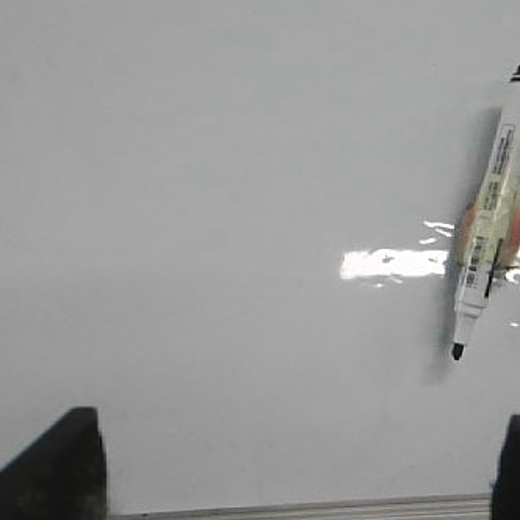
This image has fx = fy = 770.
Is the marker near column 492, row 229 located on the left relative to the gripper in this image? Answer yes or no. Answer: No
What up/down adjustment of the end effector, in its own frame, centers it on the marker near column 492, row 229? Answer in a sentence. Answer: In gripper coordinates, the vertical correction needed to align with the marker near column 492, row 229 is 4.1 centimetres down.
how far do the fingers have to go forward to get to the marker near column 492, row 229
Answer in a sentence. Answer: Measured along the approach axis, the fingertips are short of the marker near column 492, row 229 by 22.5 centimetres.
